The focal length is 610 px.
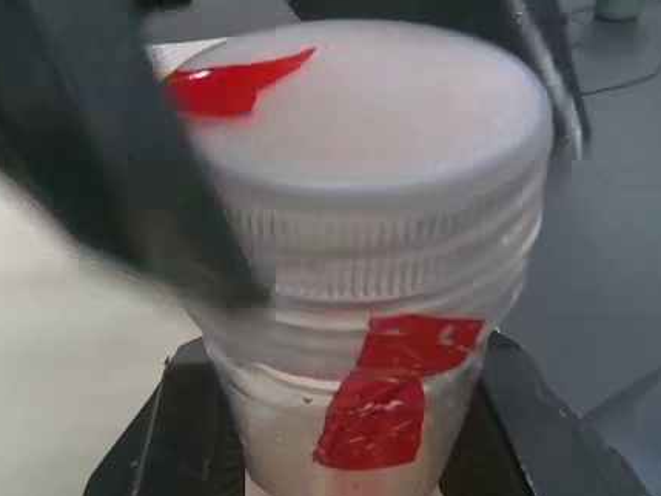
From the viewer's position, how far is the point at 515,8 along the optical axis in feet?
0.21

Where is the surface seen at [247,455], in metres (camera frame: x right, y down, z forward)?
(-0.009, 0.023, 0.067)

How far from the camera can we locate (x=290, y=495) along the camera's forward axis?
0.07 m

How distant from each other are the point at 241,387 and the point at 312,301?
0.01m

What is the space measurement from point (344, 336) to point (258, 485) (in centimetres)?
2.9

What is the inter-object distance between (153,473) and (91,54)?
0.132 feet

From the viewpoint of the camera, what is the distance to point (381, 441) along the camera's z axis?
60 millimetres

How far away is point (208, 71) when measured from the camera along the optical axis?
6.2cm

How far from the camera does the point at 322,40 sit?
0.07m

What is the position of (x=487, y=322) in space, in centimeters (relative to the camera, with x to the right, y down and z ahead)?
(1.5, 0.7, 5.9)

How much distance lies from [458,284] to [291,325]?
15mm

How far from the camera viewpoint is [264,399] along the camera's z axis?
2.33 inches

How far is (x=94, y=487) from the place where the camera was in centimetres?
5.9

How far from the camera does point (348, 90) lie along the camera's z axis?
0.196 ft

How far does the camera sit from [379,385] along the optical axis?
57 mm

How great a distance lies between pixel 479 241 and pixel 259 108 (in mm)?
24

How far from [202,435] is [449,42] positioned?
0.05m

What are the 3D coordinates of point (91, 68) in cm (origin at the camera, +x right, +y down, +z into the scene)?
(-2.2, -1.7, 5.6)
